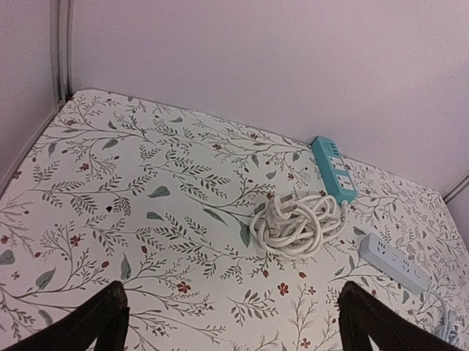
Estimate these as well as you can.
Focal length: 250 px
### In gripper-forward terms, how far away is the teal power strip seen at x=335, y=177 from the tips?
Approximately 338 mm

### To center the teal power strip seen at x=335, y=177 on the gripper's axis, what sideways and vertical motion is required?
Right by 194 mm / down by 109 mm

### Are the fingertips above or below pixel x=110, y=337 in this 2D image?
Above

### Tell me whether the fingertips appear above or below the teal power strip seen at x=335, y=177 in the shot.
Below

